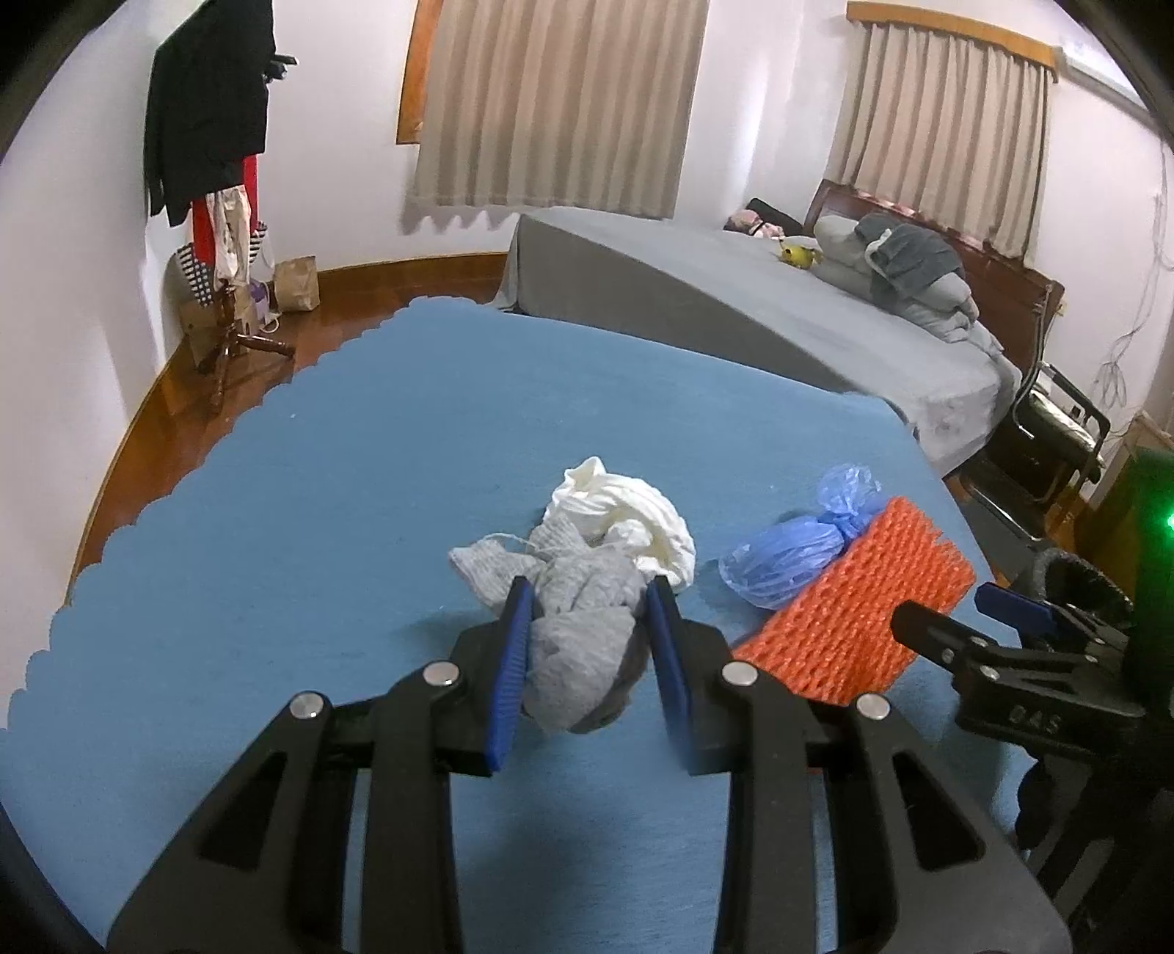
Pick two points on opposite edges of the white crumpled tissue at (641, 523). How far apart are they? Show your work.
Real span ≈ 7.1 cm
Edge pixels: (560, 484), (695, 550)
Span in pixels = √((695 − 560)² + (550 − 484)²) = 150 px
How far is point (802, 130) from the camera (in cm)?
224.8
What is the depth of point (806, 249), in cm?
174.7
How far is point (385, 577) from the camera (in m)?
0.195
